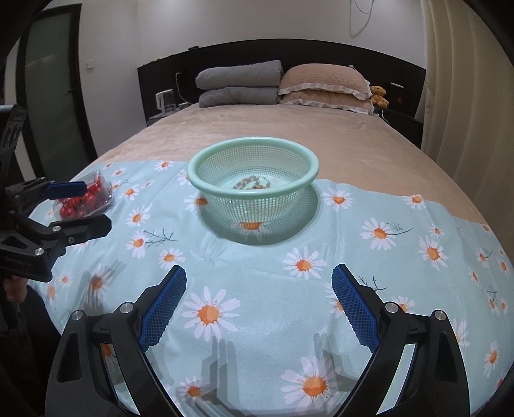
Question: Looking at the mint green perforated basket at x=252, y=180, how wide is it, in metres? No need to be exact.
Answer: 0.17 metres.

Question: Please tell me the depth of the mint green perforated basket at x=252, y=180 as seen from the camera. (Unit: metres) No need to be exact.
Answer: 0.39 metres.

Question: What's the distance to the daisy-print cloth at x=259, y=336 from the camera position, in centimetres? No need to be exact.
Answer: 17 centimetres.

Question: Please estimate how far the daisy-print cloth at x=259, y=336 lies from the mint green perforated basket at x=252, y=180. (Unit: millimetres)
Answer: 292 millimetres.

